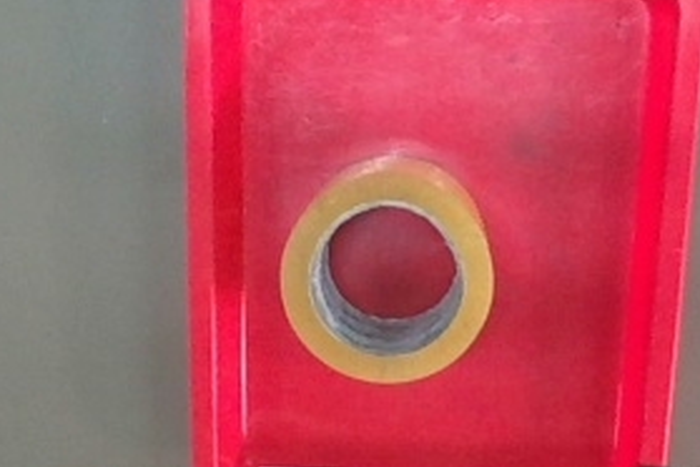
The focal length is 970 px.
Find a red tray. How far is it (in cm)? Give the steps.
Pixel: (510, 81)
Edges: (190, 227), (684, 245)
Size in pixels = sqrt((684 - 190)^2 + (245 - 227)^2) = 494 px
Physical size ≈ 26.3 cm
Depth = focal length * physical size / size in pixels = 970 * 26.3 / 494 = 51.6 cm
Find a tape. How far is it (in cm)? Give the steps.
Pixel: (372, 347)
Edges: (387, 156), (387, 382)
Size in pixels = 382 - 156 = 226 px
Physical size ≈ 11.9 cm
Depth = focal length * physical size / size in pixels = 970 * 11.9 / 226 = 51.1 cm
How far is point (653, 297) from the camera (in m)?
0.53
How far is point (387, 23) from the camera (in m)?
0.52
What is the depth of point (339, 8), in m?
0.52
